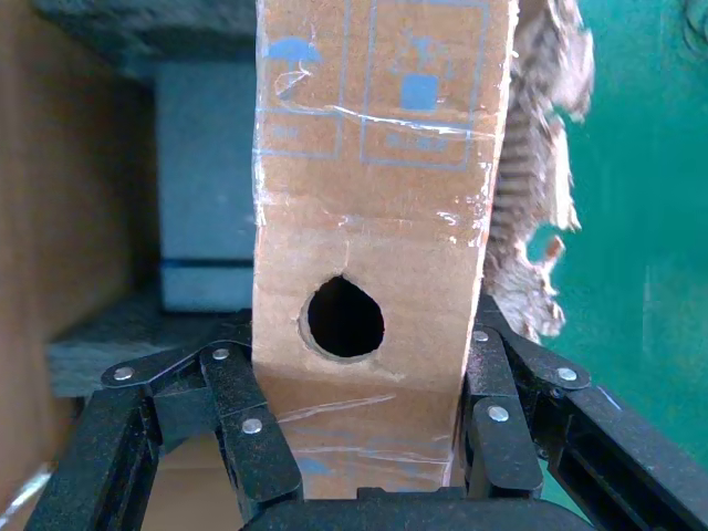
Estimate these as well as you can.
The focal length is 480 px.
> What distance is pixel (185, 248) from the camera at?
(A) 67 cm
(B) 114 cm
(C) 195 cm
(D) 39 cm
(D)
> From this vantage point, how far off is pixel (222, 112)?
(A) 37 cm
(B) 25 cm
(A)
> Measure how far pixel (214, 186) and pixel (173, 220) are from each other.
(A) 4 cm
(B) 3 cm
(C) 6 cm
(A)
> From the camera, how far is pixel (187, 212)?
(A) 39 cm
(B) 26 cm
(A)
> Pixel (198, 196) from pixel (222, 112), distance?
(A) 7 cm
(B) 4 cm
(A)
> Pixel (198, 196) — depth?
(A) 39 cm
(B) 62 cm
(A)
